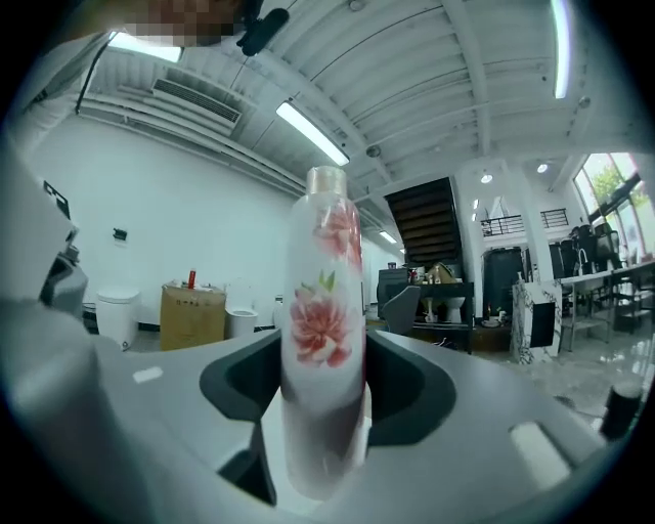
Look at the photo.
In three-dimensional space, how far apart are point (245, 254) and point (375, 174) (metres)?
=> 2.74
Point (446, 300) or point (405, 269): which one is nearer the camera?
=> point (446, 300)
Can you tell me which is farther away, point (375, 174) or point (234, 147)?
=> point (375, 174)
